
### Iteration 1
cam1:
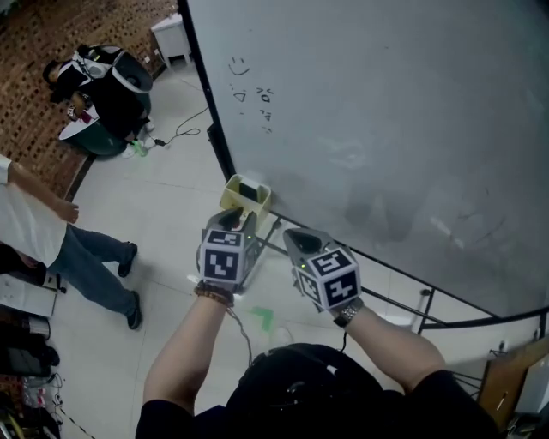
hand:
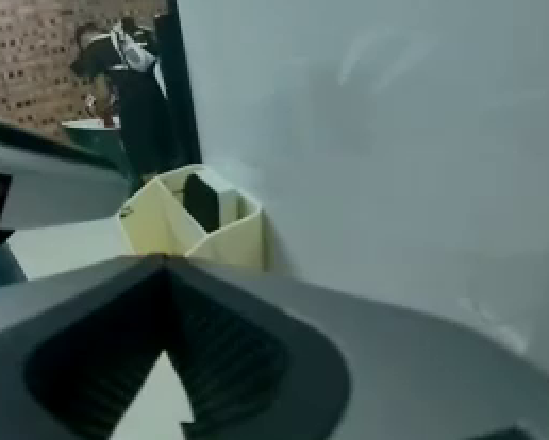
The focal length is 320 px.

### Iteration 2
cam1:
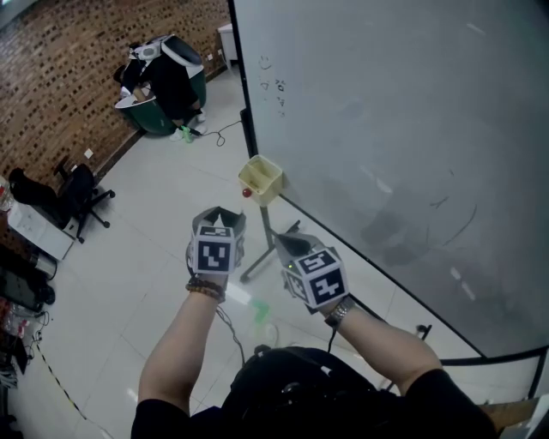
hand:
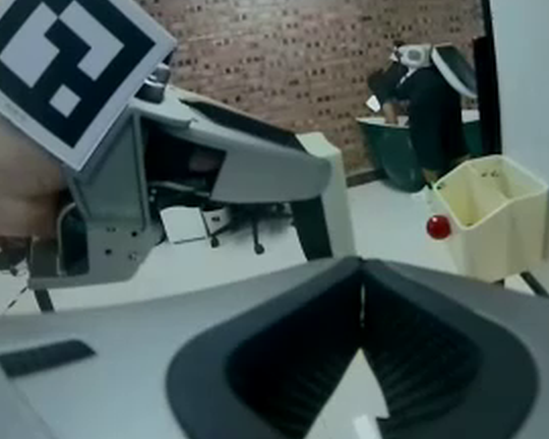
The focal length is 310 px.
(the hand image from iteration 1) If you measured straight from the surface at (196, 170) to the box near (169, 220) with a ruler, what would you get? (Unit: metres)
approximately 0.058 metres
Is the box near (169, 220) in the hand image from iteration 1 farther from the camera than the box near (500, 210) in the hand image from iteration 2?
yes
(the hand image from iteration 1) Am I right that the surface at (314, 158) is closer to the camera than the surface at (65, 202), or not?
no
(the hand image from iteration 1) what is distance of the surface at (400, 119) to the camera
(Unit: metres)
approximately 0.144 metres
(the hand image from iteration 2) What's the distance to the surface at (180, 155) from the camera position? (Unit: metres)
approximately 0.148 metres
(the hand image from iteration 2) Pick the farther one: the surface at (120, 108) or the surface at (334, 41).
the surface at (334, 41)
